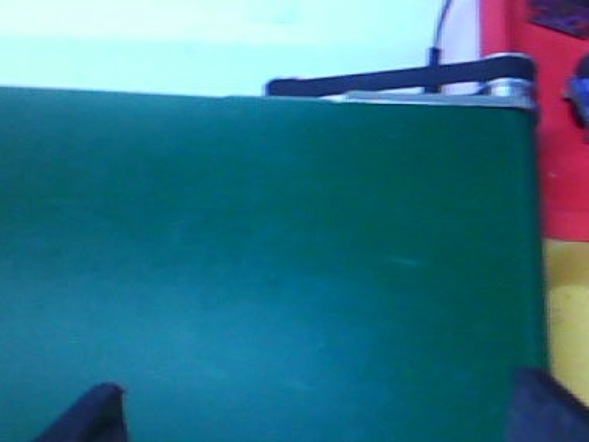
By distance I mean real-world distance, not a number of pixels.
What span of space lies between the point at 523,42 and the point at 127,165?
0.726ft

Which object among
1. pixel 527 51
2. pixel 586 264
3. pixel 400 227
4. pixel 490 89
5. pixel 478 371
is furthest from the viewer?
pixel 527 51

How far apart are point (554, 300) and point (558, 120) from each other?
0.094 m

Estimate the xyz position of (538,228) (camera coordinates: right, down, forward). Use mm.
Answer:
(95, 3, 294)

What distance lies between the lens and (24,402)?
0.278 metres

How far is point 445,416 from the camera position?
26.7 cm

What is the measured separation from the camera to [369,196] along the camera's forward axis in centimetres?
29.9

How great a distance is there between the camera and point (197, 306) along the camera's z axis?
0.287 metres

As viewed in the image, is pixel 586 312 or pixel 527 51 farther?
pixel 527 51

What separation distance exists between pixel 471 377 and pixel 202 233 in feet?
0.376

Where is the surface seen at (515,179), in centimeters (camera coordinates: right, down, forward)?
(8.7, -1.6, 29.9)

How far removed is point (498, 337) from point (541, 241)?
44mm

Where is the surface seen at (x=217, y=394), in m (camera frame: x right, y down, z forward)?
(-0.028, 0.062, 0.275)

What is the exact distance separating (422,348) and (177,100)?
0.466ft

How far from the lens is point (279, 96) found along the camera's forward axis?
12.52 inches

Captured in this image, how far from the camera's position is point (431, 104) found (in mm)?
312

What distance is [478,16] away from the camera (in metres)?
0.380

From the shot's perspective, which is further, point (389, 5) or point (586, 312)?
point (389, 5)

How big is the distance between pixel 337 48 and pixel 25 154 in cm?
17.8

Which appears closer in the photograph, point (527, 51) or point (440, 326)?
point (440, 326)

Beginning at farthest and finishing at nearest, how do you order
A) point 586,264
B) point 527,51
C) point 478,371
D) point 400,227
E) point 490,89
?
point 527,51, point 586,264, point 490,89, point 400,227, point 478,371

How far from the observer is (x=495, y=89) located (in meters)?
0.315

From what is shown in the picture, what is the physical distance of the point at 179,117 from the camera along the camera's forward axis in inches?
12.44
